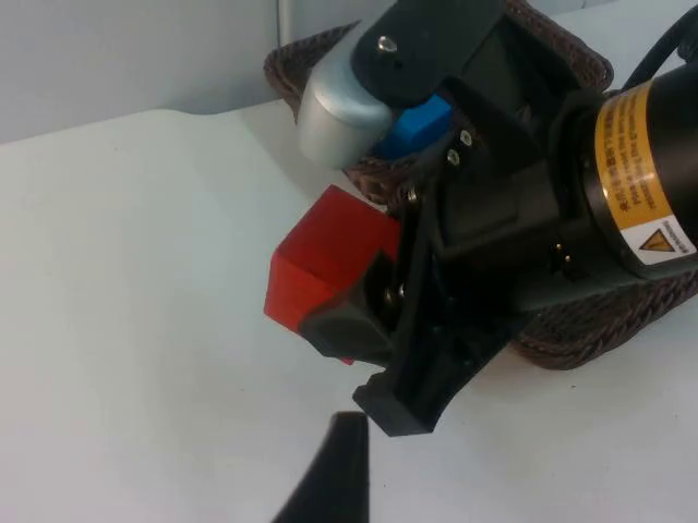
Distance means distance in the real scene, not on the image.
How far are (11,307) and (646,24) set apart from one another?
0.76 metres

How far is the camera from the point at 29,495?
42.1 centimetres

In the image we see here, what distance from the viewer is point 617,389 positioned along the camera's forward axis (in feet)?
1.61

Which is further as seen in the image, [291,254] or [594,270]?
[291,254]

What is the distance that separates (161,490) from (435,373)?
27.5 centimetres

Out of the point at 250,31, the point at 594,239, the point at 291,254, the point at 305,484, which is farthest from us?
the point at 250,31

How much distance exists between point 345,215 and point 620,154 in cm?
13.4

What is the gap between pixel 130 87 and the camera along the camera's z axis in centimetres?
63.7

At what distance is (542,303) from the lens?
0.23 meters

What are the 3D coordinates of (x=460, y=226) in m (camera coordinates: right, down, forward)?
(0.036, -0.016, 0.227)

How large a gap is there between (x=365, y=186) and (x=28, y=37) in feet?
1.01

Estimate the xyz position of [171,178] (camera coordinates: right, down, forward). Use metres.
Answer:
(-0.164, -0.087, 0.608)

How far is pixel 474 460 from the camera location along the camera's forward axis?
0.45 m

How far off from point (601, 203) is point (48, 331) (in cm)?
43.0

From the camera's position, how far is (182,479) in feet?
1.42

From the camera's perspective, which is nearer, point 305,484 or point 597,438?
point 305,484

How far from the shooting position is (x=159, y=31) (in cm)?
61.0

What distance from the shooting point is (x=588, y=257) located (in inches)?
8.00

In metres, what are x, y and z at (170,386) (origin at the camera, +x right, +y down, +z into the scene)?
(-0.129, 0.080, 0.474)

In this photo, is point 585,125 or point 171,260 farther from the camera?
point 171,260

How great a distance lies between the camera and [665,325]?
0.53 metres

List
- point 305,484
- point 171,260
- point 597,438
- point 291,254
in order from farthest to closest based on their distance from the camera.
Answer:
1. point 171,260
2. point 597,438
3. point 291,254
4. point 305,484

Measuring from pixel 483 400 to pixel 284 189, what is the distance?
0.26 m
